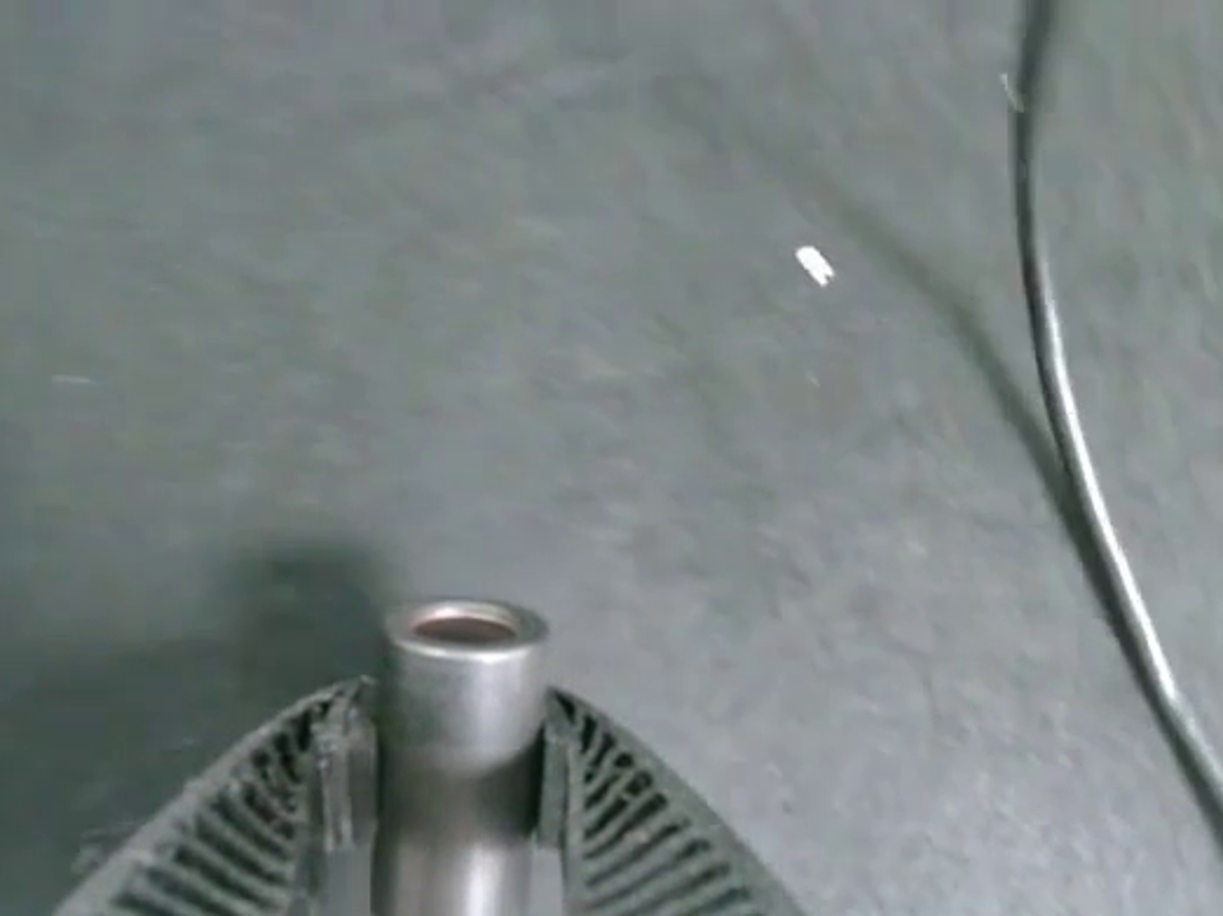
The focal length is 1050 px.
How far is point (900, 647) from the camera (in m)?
0.162
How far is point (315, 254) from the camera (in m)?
0.158
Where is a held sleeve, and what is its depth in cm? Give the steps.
Position in the image: (462, 785)
Edge pixels: (380, 775), (540, 775)
Span in pixels = 540 − 380 = 160 px
Actual span ≈ 1.8 cm
Distance = focal length × actual span ÷ span in pixels = 1050 × 1.8 ÷ 160 = 11.8 cm
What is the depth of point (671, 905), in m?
0.092
